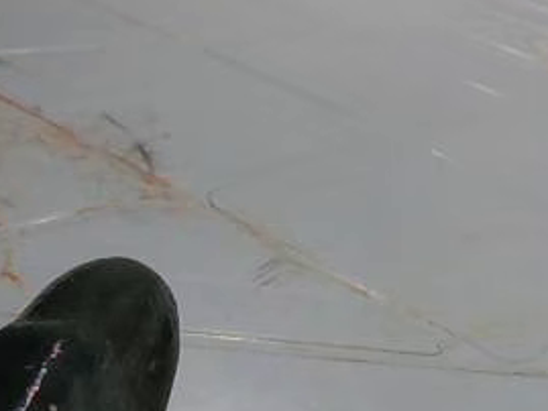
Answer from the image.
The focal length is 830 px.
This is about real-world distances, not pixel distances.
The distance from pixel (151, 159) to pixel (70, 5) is 164 millimetres.
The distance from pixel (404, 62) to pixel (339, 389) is 293 millimetres.
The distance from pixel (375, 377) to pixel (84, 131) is 138 millimetres.
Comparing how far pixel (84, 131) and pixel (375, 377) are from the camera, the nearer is pixel (375, 377).
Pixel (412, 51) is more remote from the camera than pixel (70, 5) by 70 millimetres.
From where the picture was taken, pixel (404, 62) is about 446 millimetres away.
